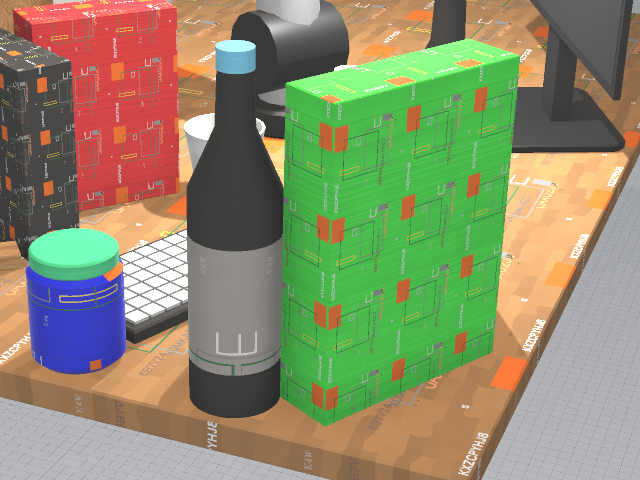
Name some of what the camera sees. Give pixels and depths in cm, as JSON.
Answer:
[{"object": "jar", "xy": [76, 301], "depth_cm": 112.5}]

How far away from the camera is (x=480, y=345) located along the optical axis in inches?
47.18

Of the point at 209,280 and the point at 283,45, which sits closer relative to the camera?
the point at 209,280

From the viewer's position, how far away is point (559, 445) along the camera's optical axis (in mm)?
2565

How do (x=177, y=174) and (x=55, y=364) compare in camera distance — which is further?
(x=177, y=174)

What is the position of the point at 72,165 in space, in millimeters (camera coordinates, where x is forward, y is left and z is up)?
(1342, 243, 73)

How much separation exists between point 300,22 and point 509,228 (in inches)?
15.19

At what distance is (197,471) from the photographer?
245.6cm

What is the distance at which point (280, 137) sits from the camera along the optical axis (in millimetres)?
1673

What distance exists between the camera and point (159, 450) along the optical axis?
8.244 ft

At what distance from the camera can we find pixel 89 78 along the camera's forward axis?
1410mm

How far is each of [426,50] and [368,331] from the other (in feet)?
0.76

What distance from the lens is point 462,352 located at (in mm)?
1184

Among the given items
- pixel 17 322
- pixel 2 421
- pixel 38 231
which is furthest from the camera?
pixel 2 421

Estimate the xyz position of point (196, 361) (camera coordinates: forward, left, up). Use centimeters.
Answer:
(110.0, 9.9, -9.8)

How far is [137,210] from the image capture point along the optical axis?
1.47 metres

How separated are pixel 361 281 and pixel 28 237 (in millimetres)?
420

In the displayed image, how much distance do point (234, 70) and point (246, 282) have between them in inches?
6.52
